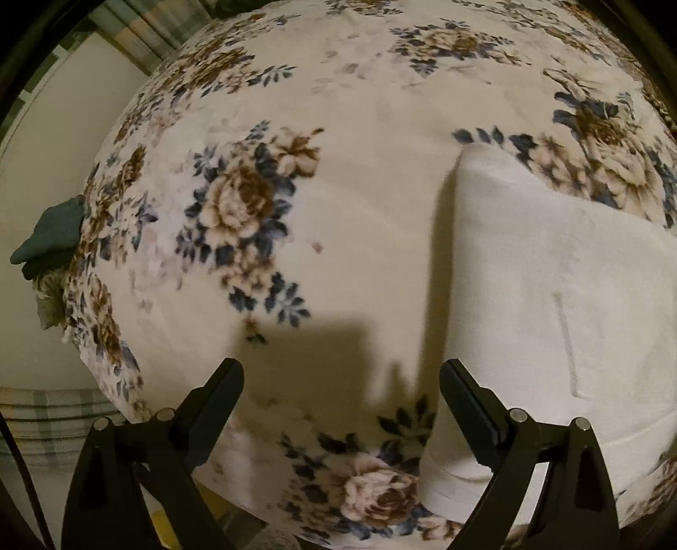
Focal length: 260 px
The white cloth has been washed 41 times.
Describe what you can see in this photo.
A folded white cloth lies on the right side of a cream cover printed with brown and blue flowers. Two black gripper fingers reach in from the bottom, and some dark green fabric and plaid material can be seen on the left.
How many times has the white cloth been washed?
41 times
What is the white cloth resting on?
A floral-patterned cover
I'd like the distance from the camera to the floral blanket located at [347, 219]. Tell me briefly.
It's roughly 200 mm from the lens.
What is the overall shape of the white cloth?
Roughly rectangular
